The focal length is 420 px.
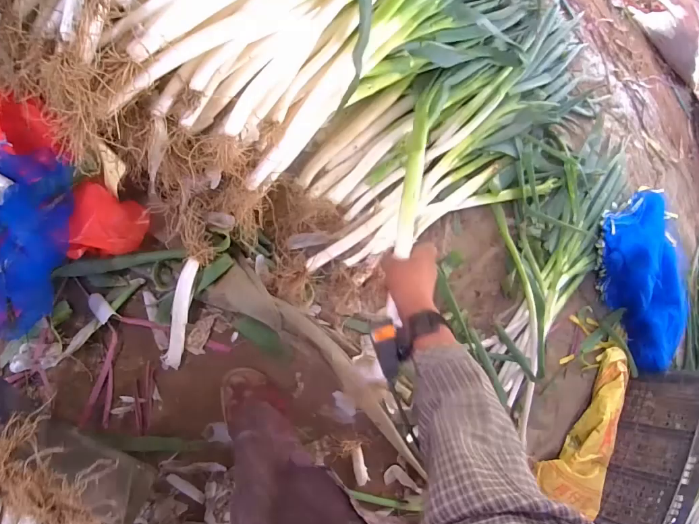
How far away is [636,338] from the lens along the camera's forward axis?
90.8cm

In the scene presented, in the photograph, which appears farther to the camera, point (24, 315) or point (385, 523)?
point (24, 315)

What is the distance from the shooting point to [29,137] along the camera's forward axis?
443 mm

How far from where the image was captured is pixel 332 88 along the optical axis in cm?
54.6

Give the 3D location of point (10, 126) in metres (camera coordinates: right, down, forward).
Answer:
(-0.484, -0.196, 0.425)

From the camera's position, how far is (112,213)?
1.611 ft

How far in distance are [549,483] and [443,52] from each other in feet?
3.092

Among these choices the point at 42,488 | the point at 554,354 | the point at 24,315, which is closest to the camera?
the point at 42,488

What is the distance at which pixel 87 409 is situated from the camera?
0.517 m

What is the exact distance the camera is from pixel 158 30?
309 millimetres

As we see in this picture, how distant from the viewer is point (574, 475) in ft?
2.431

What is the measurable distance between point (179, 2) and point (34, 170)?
321 mm

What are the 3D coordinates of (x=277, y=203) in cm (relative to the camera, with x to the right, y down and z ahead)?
(-10.8, -8.9, 61.4)

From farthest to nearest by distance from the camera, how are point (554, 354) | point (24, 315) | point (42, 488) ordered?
1. point (554, 354)
2. point (24, 315)
3. point (42, 488)

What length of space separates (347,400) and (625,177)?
999mm

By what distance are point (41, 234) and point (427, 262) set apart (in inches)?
20.57

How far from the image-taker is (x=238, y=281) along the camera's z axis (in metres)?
0.572

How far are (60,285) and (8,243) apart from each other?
11.8 cm

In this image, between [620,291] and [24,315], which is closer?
[24,315]

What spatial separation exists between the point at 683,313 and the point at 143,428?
1681 millimetres

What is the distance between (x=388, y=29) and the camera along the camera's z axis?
0.535 m

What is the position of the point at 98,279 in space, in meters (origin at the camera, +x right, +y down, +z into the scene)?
(-0.377, 0.028, 0.545)
